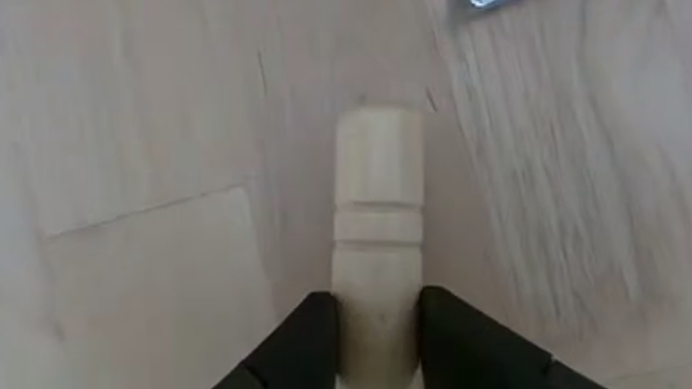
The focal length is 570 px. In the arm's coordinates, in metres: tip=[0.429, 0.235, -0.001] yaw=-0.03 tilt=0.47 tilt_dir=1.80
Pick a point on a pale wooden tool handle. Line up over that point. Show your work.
Pale wooden tool handle: at (377, 268)
Where the gripper would land: (371, 309)
Error right in the picture ≈ 0.002 m
Error up in the picture ≈ 0.008 m
Picture right, in the arm's axes = (cos(yaw), sin(yaw)) = (cos(-0.03), sin(-0.03)) = (1.000, -0.030)
Picture up, in the arm's axes = (-sin(yaw), cos(yaw)) = (0.030, 1.000)
Move = error right × picture right + error up × picture up = 0.002 × (1.000, -0.030) + 0.008 × (0.030, 1.000) = (0.002, 0.008) m
Target = tip + move = (0.429, 0.235) + (0.002, 0.008) = (0.431, 0.243) m
Distance to move = √(0.002² + 0.008²) = 0.008 m
Lined up to begin with (within 0.02 m)? 0.008 < 0.02, so yes
